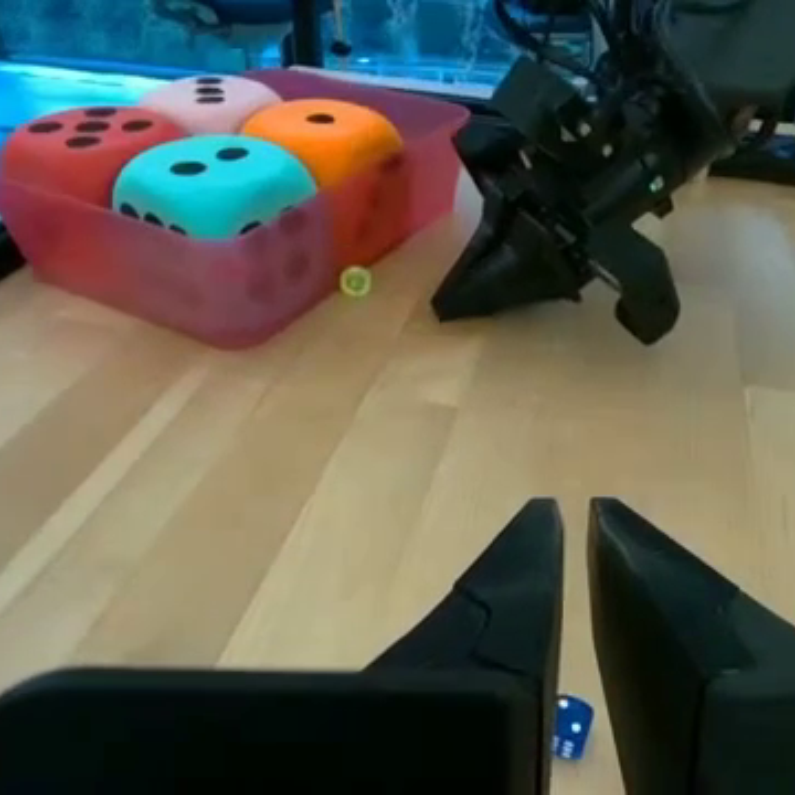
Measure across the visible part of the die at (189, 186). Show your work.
True size ~ 9.6 cm
Endpoints: (115, 186), (314, 186)
Size in pixels = 314 - 115 = 199 px
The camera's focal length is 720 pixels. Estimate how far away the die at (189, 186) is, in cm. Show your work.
Distance = focal length * true size / size in pixels = 720 * 9.6 / 199 = 34.7 cm
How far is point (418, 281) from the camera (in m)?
0.442
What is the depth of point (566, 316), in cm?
42.0
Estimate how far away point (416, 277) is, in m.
0.444
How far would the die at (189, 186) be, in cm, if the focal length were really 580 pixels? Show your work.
Distance = focal length * true size / size in pixels = 580 * 9.6 / 199 = 28.0 cm
